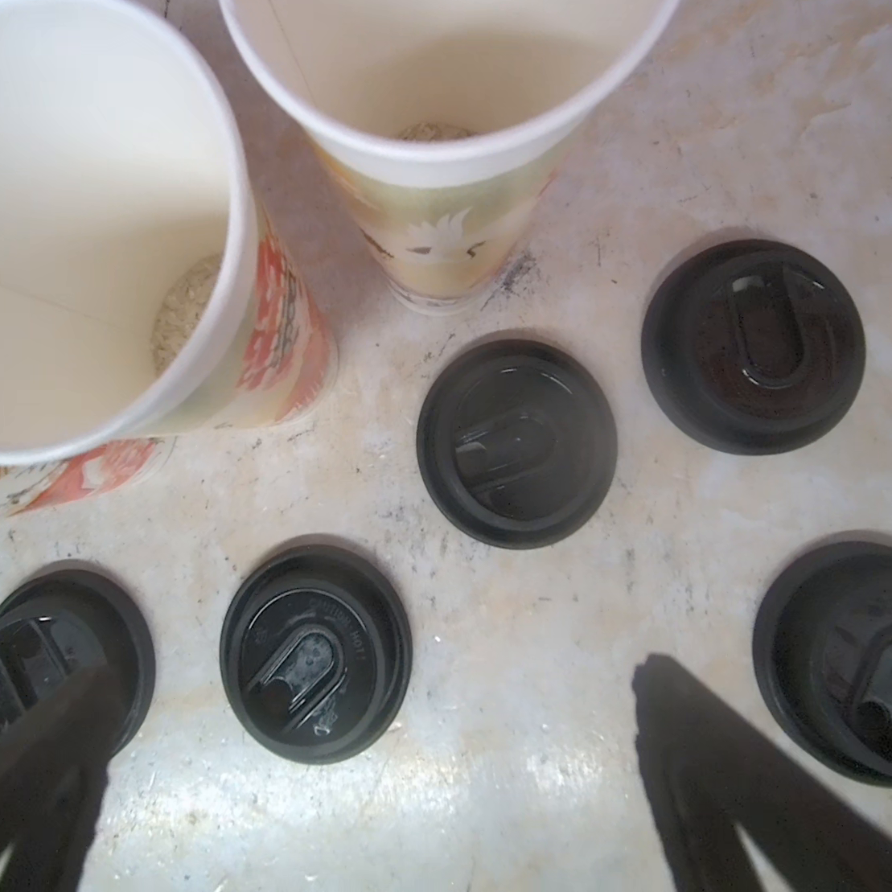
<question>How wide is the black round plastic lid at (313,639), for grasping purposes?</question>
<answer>0.085m.</answer>
